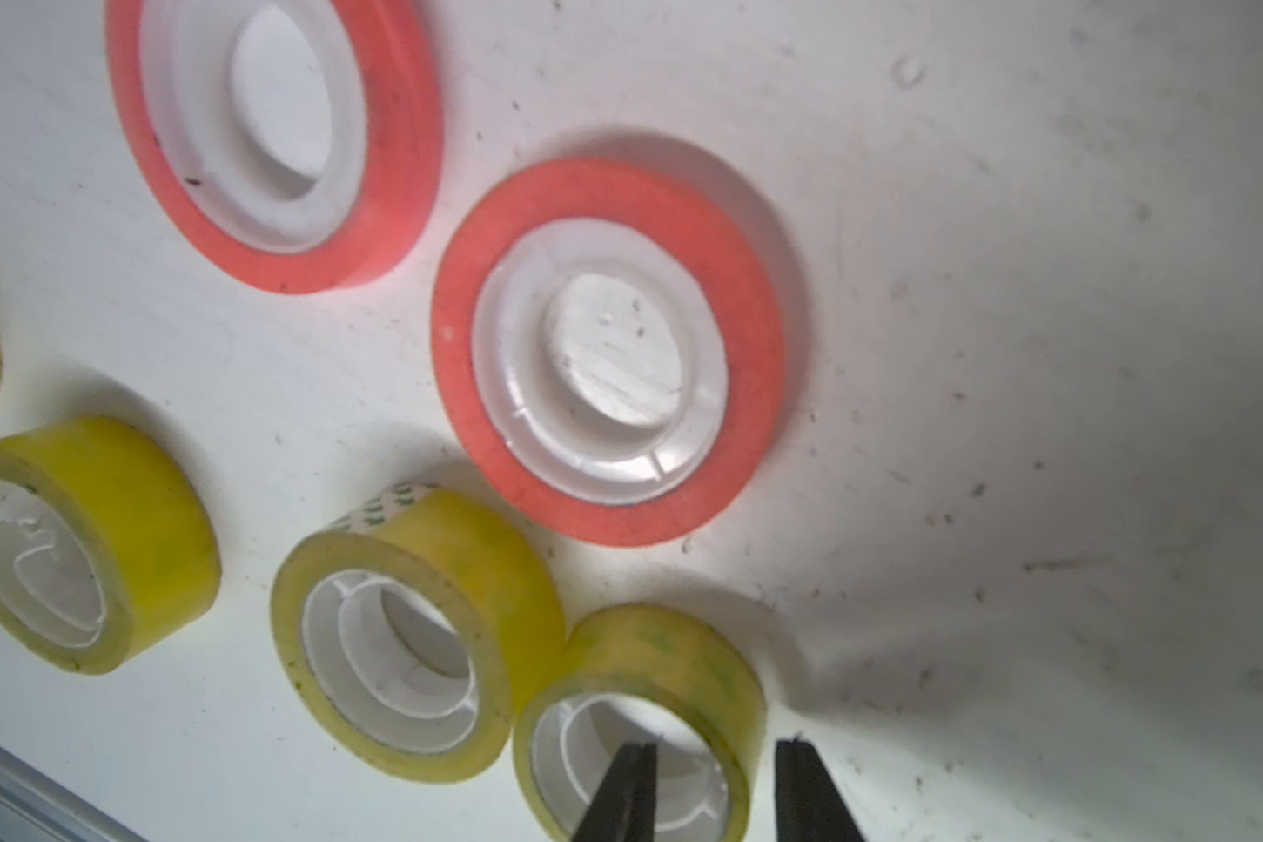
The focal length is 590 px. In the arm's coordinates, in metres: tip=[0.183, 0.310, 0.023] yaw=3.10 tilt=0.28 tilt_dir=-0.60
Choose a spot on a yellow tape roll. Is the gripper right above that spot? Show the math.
Yellow tape roll: pixel (659, 651)
Spot straight below the gripper: (709, 771)
Error right in the picture ≈ -0.010 m
Error up in the picture ≈ 0.017 m
Picture right, in the arm's axes = (cos(yaw), sin(yaw)) = (cos(3.10), sin(3.10)) = (-0.999, 0.042)
Picture up, in the arm's axes = (-sin(yaw), cos(yaw)) = (-0.042, -0.999)
Move = error right · picture right + error up · picture up = -0.010 · (-0.999, 0.042) + 0.017 · (-0.042, -0.999) = (0.009, -0.017) m
Target = tip + move = (0.183, 0.310) + (0.009, -0.017) = (0.192, 0.293) m
Length of the move = √(0.009² + (-0.017)²) = 0.019 m
Lined up (within 0.02 m)? 0.019 < 0.02, so yes
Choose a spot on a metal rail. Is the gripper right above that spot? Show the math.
Metal rail: pixel (50, 833)
Spot straight below the gripper: (709, 771)
Error right in the picture ≈ -0.220 m
Error up in the picture ≈ -0.094 m
Picture right, in the arm's axes = (cos(yaw), sin(yaw)) = (cos(3.10), sin(3.10)) = (-0.999, 0.042)
Picture up, in the arm's axes = (-sin(yaw), cos(yaw)) = (-0.042, -0.999)
Move = error right · picture right + error up · picture up = -0.220 · (-0.999, 0.042) + (-0.094) · (-0.042, -0.999) = (0.224, 0.085) m
Target = tip + move = (0.183, 0.310) + (0.224, 0.085) = (0.407, 0.395) m
Length of the move = √(0.224² + 0.085²) = 0.240 m
Lined up (within 0.02 m)? 0.240 ≥ 0.02, so no
